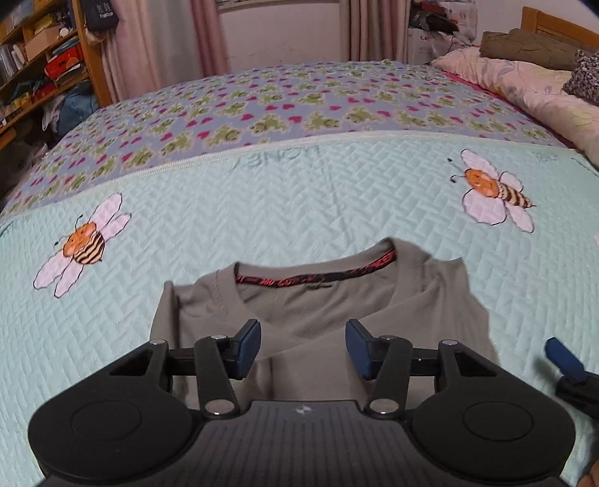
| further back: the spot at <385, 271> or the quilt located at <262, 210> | quilt located at <262, 210> |
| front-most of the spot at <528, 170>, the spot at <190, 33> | spot at <528, 170> |
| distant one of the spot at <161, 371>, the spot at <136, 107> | spot at <136, 107> |
